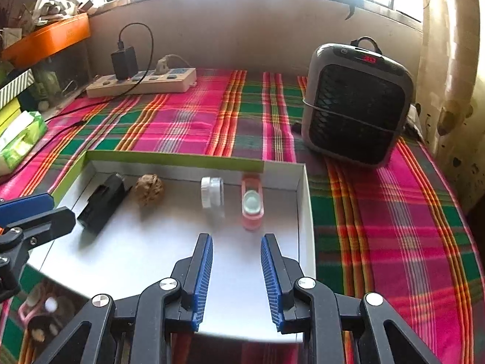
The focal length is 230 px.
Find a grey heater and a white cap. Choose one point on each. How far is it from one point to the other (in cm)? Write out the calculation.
Grey heater: pixel (356, 110), depth ≈ 19.9 cm
White cap: pixel (211, 191), depth ≈ 19.1 cm
Difference across the image ≈ 16.5 cm
Depth difference = 19.9 - 19.1 = 0.8 cm
Distance = sqrt(difference across the image^2 + depth difference^2) = sqrt(16.5^2 + 0.8^2) = 16.5 cm
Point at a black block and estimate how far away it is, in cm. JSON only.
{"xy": [104, 204], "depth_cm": 18.7}
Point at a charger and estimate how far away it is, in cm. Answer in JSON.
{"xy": [124, 63], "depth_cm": 38.1}
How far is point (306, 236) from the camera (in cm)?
16.5
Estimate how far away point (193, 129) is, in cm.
30.2
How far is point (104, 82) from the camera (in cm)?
40.2
